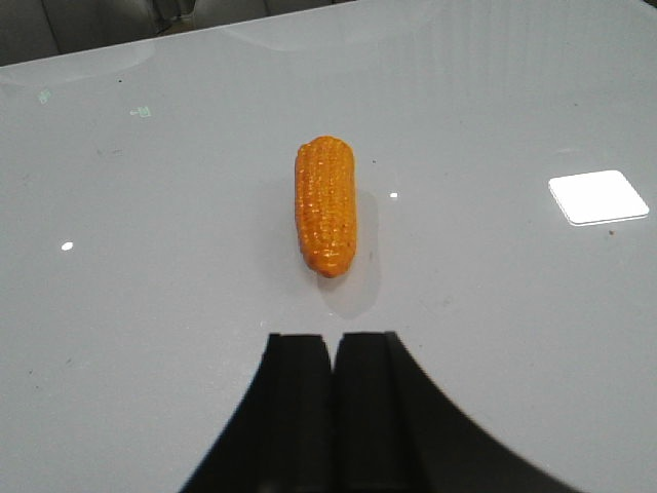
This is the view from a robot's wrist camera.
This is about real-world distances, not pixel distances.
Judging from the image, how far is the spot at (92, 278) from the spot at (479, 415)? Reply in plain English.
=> Straight-line distance, the spot at (92, 278) to the spot at (479, 415): 27.9 cm.
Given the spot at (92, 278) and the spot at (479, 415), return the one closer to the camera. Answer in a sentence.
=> In this photo, of the spot at (92, 278) and the spot at (479, 415), the one closer to the camera is the spot at (479, 415).
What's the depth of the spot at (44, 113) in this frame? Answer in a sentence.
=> The distance between the lens and the spot at (44, 113) is 65.1 cm.
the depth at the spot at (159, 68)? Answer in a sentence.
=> The camera is separated from the spot at (159, 68) by 71.4 cm.
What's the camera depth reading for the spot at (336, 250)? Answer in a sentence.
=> Judging by eye, the spot at (336, 250) is 30.7 cm from the camera.
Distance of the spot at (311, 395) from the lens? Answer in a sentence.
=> The spot at (311, 395) is at a depth of 8.8 cm.
